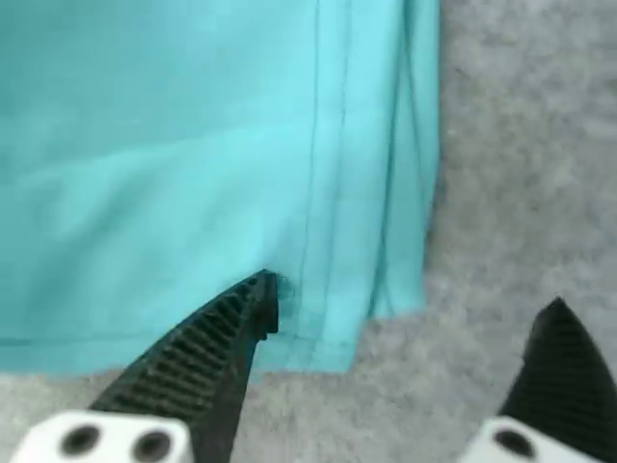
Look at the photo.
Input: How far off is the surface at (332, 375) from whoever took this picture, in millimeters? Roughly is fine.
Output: 166 millimeters
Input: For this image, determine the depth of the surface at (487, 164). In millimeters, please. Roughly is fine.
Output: 129 millimeters
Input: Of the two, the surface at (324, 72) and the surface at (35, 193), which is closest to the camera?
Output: the surface at (324, 72)
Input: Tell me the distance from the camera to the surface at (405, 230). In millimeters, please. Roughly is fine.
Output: 131 millimeters
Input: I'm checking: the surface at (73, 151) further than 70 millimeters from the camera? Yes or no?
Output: yes
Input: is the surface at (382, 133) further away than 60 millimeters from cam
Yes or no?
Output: yes
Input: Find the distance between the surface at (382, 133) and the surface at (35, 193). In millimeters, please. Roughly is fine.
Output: 108 millimeters
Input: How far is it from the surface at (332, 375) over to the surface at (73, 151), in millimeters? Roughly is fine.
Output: 117 millimeters
